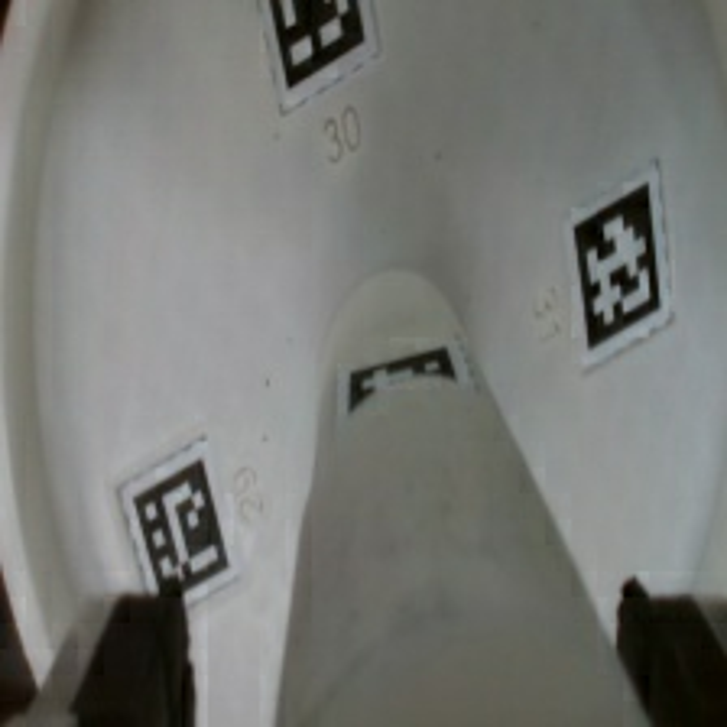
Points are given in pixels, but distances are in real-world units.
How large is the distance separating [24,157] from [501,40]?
119mm

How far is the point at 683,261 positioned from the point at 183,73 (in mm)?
135

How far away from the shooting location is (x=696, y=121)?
13.5 centimetres

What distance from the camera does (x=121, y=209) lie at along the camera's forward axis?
0.132 m

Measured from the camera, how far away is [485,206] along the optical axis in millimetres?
136

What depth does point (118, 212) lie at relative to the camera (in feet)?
0.432

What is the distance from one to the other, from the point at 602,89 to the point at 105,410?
0.459ft

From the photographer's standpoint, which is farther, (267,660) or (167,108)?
(267,660)

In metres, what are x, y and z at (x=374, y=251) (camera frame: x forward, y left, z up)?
(0.136, -0.002, 0.016)

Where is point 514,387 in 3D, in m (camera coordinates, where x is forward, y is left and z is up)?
(0.144, -0.041, -0.005)

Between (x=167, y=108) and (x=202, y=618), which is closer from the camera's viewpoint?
(x=167, y=108)

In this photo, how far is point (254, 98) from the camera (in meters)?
0.129

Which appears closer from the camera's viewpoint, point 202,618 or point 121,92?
point 121,92

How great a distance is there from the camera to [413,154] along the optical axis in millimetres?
133

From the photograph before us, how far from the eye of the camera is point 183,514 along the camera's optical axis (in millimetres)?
145

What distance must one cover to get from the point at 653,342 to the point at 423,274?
0.217 ft

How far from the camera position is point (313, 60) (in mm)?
128

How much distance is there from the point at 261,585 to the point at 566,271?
10.0cm

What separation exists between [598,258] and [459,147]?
1.67 inches

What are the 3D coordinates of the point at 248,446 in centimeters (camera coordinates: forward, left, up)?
(14.3, 3.4, -1.4)

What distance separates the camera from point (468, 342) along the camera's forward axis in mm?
141
